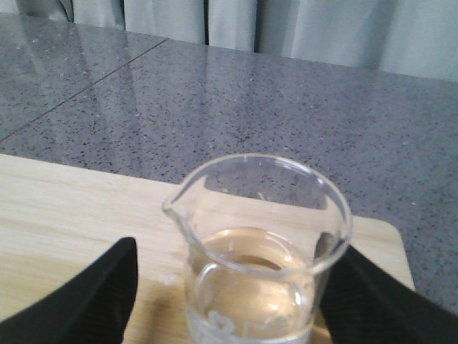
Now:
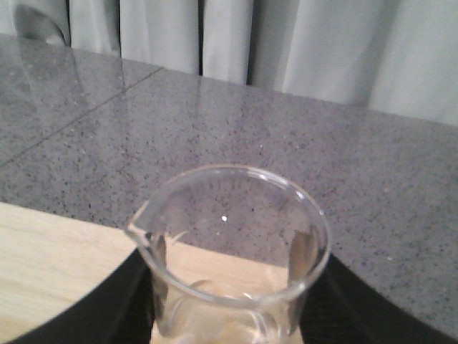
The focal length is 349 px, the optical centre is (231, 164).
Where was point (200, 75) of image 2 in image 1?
[206, 44]
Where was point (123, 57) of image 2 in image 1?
[128, 30]
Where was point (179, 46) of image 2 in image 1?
[184, 16]
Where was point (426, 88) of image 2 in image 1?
[438, 47]
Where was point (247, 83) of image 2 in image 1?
[255, 50]
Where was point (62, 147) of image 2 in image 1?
[76, 112]
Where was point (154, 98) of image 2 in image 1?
[163, 66]
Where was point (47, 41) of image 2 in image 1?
[50, 17]
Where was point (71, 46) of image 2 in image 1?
[74, 22]
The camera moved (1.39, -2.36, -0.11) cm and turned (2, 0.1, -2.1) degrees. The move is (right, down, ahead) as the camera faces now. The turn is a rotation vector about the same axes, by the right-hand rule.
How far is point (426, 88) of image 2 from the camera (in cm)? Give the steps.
Match in image 1: (438, 47)
Lens distortion: small
Without the rotation = (438, 47) rotated by (-2, -0.1, 2.1) degrees = (439, 68)
Parallax in y = 68 - 88 = -20 px
Pixels from centre = 68 - 164 = -96 px
Depth = (focal length · move down - pixels from centre · move ahead) / parallax = (349 · (-2.36) - (-96) · (-0.11)) / (-20) = (-823.64 - 10.56) / (-20) = -834.2 / (-20) = 41.7 cm
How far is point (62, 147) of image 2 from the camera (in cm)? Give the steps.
Match in image 1: (76, 112)
Lens distortion: small
Without the rotation = (76, 112) rotated by (-2, -0.1, 2.1) degrees = (78, 119)
Parallax in y = 119 - 147 = -28 px
Pixels from centre = 119 - 164 = -45 px
Depth = (focal length · move down - pixels from centre · move ahead) / parallax = (349 · (-2.36) - (-45) · (-0.11)) / (-28) = (-823.64 - 4.95) / (-28) = -828.59 / (-28) = 29.6 cm
